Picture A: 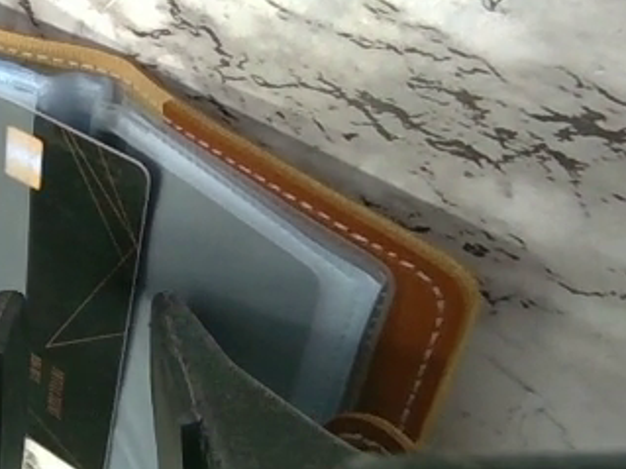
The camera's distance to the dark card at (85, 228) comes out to 0.153m.
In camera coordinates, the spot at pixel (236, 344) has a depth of 0.146m.
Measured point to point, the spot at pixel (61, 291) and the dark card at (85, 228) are 0.017m apart.
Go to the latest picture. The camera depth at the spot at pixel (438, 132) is 0.123m.
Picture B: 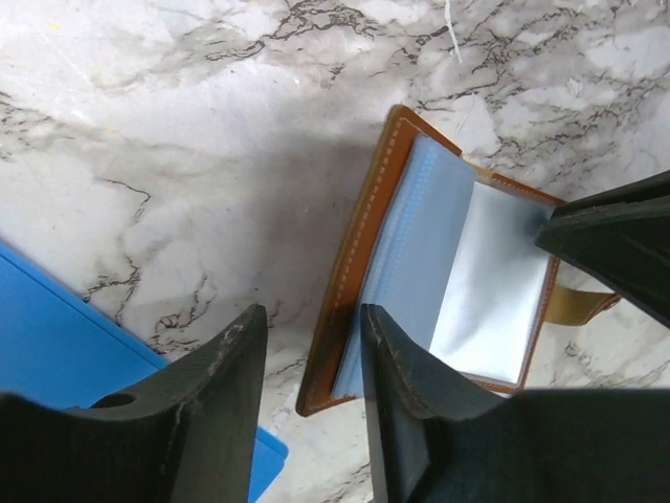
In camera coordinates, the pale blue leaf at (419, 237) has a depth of 0.153m.
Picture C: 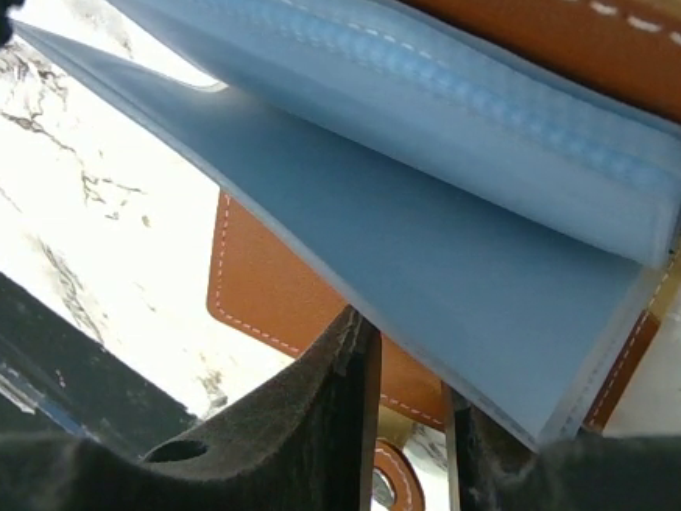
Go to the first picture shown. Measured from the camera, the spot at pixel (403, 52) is 0.121m away.
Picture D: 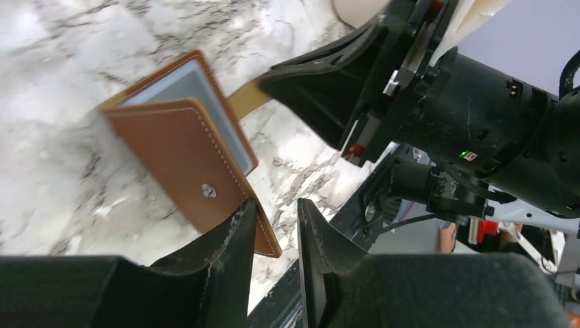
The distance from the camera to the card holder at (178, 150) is 0.151m.
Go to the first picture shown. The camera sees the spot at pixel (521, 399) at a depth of 0.132m.
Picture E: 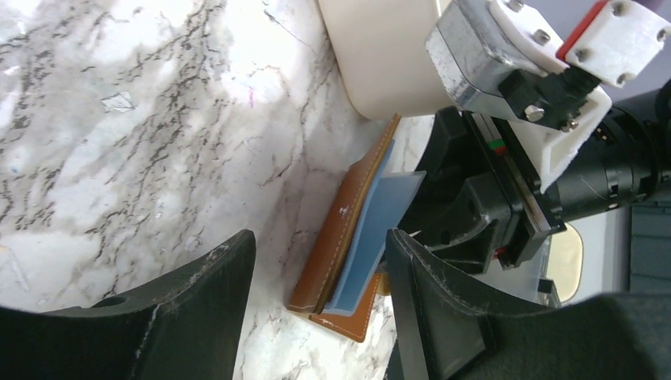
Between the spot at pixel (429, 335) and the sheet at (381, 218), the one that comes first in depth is the spot at pixel (429, 335).
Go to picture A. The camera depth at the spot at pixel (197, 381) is 0.100m.
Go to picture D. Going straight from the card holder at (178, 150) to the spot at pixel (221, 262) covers 0.094m.
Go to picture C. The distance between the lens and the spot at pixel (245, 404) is 0.095m.
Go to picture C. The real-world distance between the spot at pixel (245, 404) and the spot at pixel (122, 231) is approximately 0.139m.
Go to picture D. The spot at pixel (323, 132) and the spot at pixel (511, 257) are 0.179m apart.
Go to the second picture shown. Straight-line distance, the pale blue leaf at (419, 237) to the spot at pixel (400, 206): 0.014m.
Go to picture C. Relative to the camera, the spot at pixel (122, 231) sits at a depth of 0.220m.
